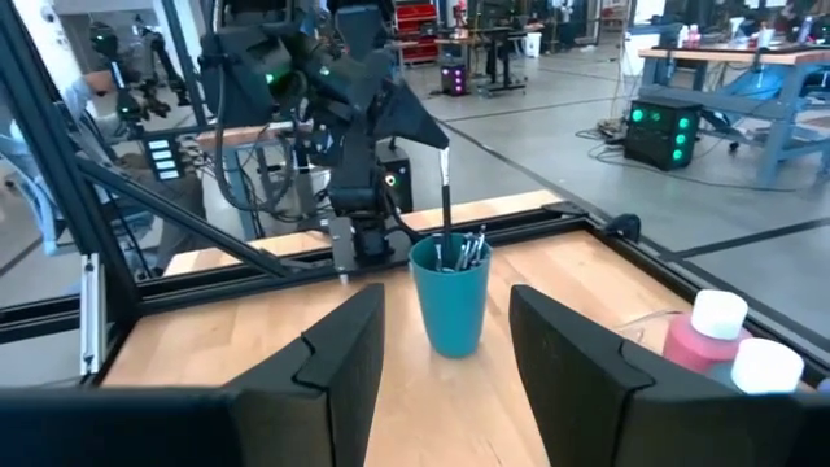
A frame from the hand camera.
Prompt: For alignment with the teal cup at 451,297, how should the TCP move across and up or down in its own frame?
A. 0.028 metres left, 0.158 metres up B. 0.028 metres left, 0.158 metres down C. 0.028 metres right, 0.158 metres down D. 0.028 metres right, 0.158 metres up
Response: C.

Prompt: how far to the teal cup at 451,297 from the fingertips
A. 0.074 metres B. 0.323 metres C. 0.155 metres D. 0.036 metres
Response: B.

